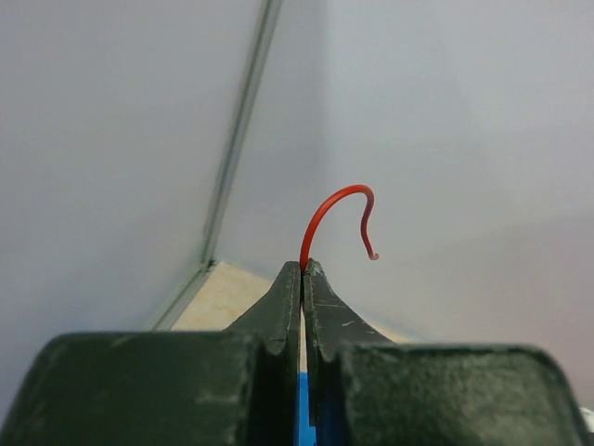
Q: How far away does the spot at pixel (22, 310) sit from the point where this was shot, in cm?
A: approx. 36.4 cm
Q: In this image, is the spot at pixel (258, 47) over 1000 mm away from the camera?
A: no
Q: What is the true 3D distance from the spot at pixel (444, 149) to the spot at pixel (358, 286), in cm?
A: approx. 38.8 cm
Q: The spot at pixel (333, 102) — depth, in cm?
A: approx. 72.8 cm
